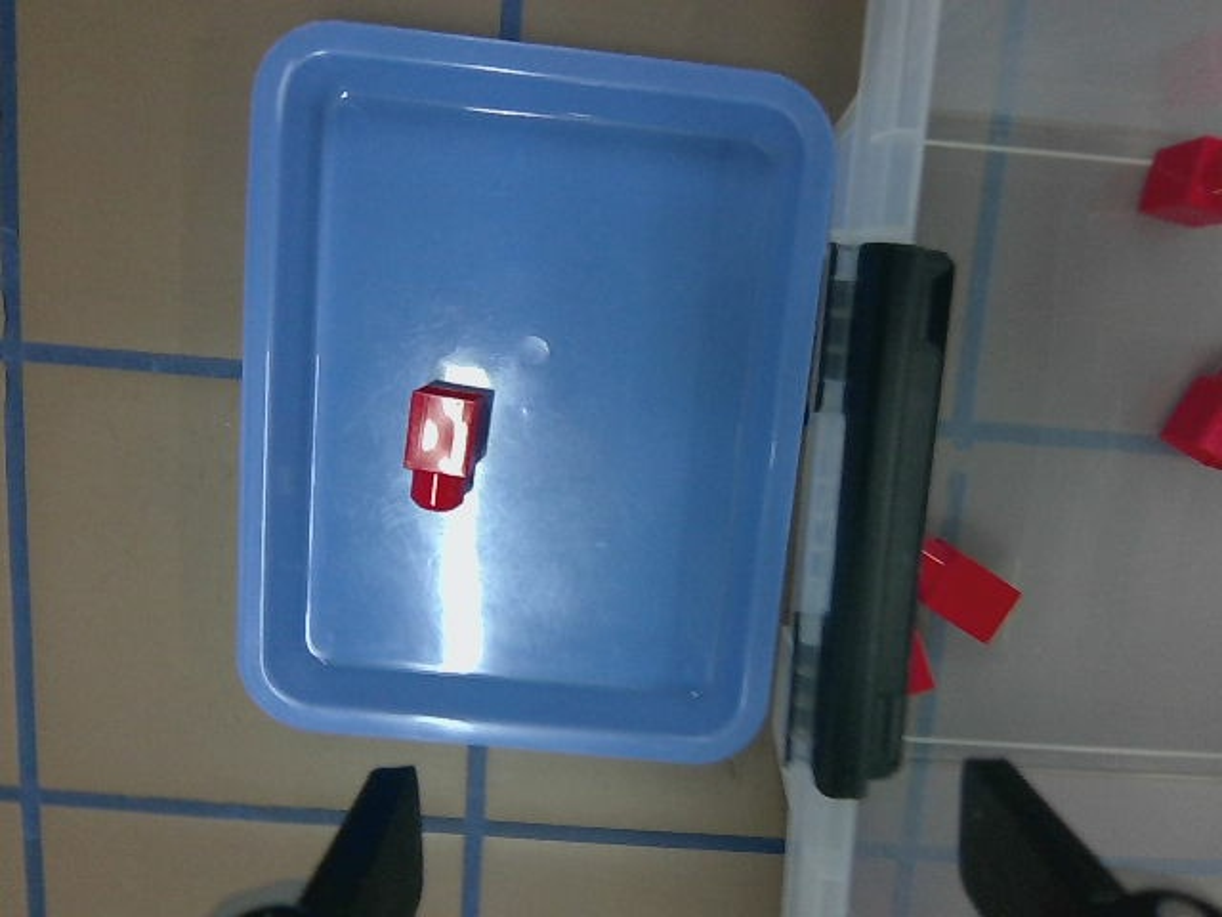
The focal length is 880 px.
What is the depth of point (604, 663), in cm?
45.1
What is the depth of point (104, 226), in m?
0.409
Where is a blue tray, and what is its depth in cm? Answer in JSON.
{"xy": [629, 251], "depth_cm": 41.7}
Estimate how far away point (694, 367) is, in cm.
42.4
